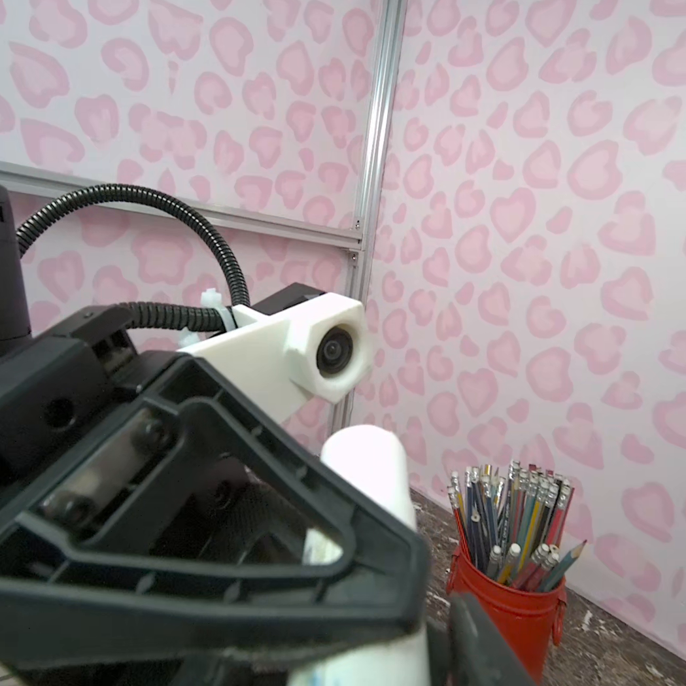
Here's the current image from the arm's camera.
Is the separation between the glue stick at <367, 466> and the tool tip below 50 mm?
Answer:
Yes
